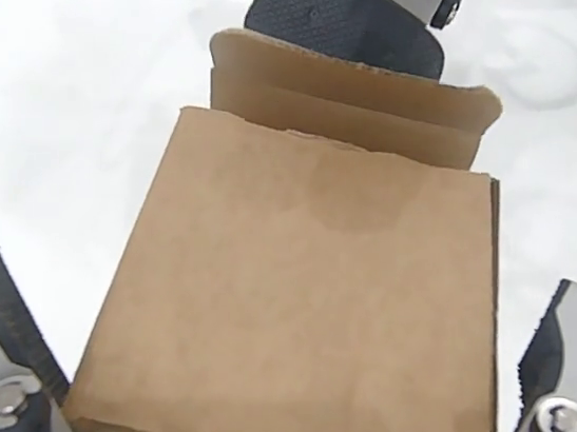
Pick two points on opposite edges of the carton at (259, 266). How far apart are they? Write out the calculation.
Real span ≈ 8.0 cm
Edge pixels: (131, 236), (494, 323)
Apparent span = √((494 − 131)² + (323 − 236)²) = 373 px
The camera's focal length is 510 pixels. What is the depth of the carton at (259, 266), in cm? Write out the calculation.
Depth = focal length × real span ÷ apparent span = 510 × 8.0 ÷ 373 = 10.9 cm
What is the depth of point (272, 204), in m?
0.12
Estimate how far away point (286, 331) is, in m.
0.10
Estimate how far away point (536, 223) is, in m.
0.23
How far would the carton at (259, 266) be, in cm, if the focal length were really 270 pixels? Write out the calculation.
Depth = focal length × real span ÷ apparent span = 270 × 8.0 ÷ 373 = 5.8 cm
